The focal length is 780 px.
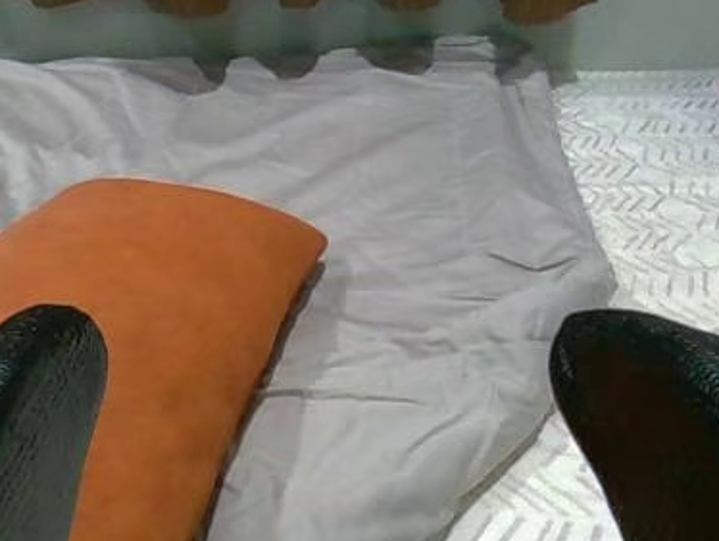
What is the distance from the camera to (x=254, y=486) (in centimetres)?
41.8

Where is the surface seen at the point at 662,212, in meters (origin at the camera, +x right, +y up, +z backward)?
(0.276, 0.052, -0.748)

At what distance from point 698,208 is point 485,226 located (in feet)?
0.700

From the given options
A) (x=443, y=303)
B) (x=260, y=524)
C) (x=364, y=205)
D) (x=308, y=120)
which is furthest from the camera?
(x=308, y=120)

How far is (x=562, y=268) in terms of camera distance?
0.628 m

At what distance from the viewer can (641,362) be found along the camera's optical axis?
88 millimetres

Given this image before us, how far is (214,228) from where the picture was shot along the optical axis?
1.711 feet

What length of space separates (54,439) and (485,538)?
0.390m

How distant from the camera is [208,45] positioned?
1046mm

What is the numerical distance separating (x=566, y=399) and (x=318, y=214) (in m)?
0.615

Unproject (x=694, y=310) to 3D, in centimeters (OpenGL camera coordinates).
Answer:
(25.3, -3.1, -61.8)

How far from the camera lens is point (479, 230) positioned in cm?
68.5

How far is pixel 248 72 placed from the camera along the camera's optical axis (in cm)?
101.0

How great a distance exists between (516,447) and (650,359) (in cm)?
40.9

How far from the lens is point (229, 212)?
1.810 feet

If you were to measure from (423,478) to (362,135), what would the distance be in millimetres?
494

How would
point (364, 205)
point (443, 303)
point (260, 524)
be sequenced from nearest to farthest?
point (260, 524)
point (443, 303)
point (364, 205)

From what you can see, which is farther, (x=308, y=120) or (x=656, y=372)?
(x=308, y=120)

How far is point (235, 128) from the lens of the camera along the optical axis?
868mm

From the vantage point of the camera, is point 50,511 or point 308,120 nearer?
point 50,511

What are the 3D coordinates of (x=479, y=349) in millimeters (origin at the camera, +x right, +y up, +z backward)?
(77, -52, -516)

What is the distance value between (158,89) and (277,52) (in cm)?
18.0
